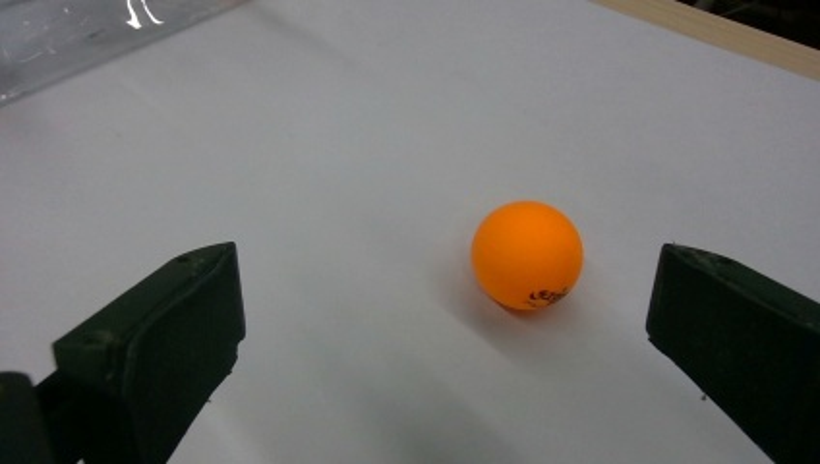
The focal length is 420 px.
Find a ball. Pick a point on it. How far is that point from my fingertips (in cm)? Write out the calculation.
Where the fingertips would meet: at (442, 256), depth ≈ 11.2 cm
Ball: at (527, 254), depth ≈ 13.8 cm
Forward = object depth - fingertip depth = 13.8 - 11.2 = 2.6 cm
Right of the fingertips ≈ 3.0 cm
Down from the fingertips ≈ 0.1 cm
Straight-line distance = √(forward² + right² + down²) = √(2.6² + 3.0² + 0.1²) = 4.0 cm
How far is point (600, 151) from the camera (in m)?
0.215
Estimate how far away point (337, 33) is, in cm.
27.6
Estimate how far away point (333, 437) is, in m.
0.137
